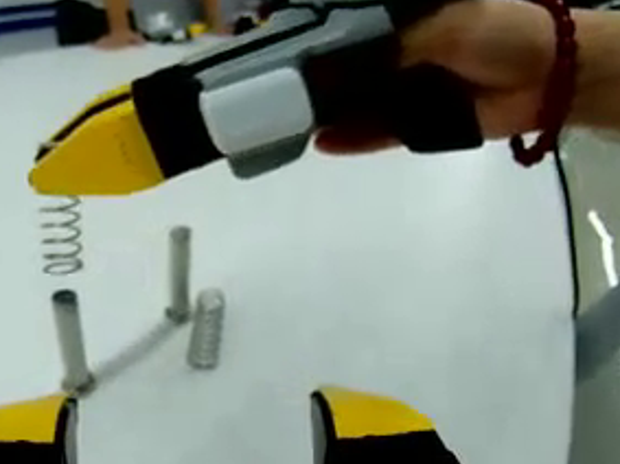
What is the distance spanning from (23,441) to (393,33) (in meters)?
0.15

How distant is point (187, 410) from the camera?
0.676 ft

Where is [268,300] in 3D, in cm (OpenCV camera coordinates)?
(-2.5, 4.4, 29.1)

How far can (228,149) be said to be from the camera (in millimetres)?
137

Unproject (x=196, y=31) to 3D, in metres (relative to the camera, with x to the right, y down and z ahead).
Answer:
(-0.310, -0.577, 1.218)

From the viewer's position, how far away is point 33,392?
188 mm

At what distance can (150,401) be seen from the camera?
20.5cm

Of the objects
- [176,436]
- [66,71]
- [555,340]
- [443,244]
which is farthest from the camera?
[66,71]

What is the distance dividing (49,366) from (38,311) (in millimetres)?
47

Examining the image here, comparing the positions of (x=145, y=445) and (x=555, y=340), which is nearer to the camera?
(x=145, y=445)

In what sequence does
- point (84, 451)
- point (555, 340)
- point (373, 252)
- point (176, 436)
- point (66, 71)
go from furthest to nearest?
point (66, 71), point (373, 252), point (555, 340), point (176, 436), point (84, 451)

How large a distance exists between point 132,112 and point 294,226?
0.26 metres

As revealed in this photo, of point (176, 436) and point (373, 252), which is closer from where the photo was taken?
point (176, 436)

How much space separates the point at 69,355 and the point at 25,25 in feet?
8.08

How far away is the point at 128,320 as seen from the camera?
251mm

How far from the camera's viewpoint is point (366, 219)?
0.41 m

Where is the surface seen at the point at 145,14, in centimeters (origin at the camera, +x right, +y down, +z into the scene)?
(-52.0, -72.6, 134.8)

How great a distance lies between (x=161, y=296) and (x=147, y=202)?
129mm

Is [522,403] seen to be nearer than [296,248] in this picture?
Yes

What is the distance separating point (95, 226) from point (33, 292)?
3.61 inches

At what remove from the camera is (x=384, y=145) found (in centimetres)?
19.6

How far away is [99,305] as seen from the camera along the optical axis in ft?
0.84

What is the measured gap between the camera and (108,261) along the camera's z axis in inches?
11.56
